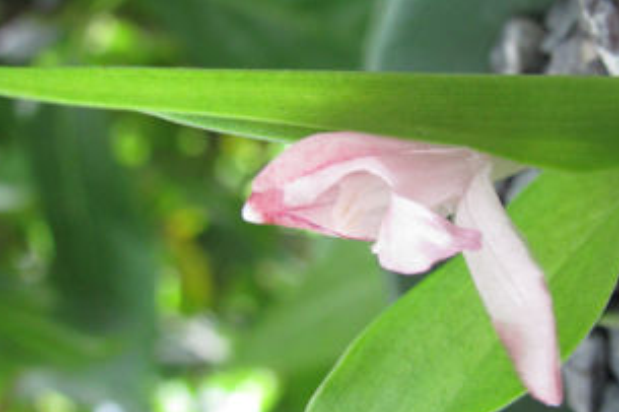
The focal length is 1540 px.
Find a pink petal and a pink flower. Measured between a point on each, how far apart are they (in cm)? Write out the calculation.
Pink petal: at (512, 291), depth ~ 14.3 cm
Pink flower: at (419, 226), depth ~ 14.3 cm
Gap across the image ~ 1.1 cm
Depth gap = 14.3 - 14.3 = 0.0 cm
Straight-line distance = sqrt(gap across the image**2 + depth gap**2) = sqrt(1.1**2 + 0.0**2) = 1.1 cm
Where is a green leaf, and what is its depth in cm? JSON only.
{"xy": [443, 390], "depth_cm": 15.7}
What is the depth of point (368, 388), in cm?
16.1
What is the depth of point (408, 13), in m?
0.212
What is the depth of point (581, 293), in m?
0.158
